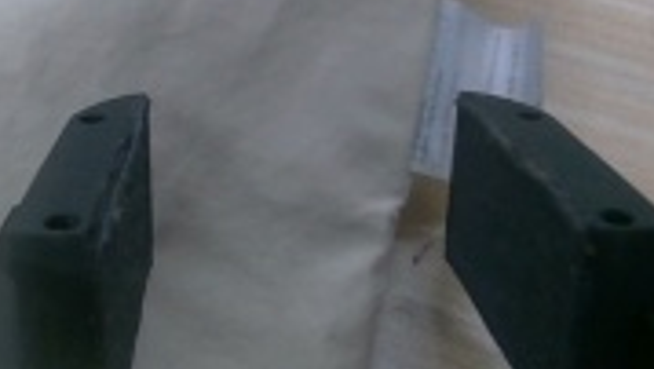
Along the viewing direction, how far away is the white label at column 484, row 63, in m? Looks like 0.13 m.
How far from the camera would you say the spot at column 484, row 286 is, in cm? About 9 cm from the camera.
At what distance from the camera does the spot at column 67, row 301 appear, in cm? It's 7 cm away.
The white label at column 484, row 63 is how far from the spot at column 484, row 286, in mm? 48 mm or so.
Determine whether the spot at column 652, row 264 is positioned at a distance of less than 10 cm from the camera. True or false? true
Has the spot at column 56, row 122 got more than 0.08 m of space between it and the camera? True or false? true
